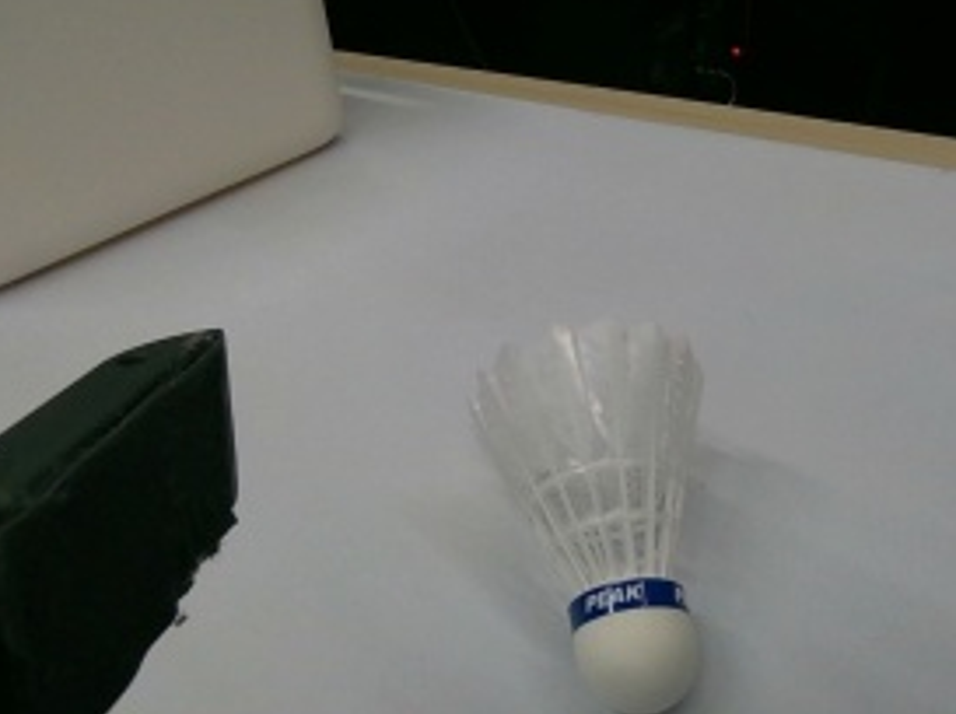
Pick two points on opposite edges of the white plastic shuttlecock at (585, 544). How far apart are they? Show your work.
True size ≈ 7.2 cm
Opposite edges: (584, 673), (589, 326)
Apparent size = √((589 − 584)² + (673 − 326)²) = 347 px
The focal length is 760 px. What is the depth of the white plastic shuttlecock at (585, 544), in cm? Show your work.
Distance = focal length × true size ÷ apparent size = 760 × 7.2 ÷ 347 = 15.8 cm
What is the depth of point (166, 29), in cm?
35.6
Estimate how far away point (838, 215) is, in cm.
31.8
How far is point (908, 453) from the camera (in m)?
0.20
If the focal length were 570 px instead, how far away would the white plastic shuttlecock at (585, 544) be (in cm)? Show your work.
Distance = focal length × true size ÷ apparent size = 570 × 7.2 ÷ 347 = 11.8 cm
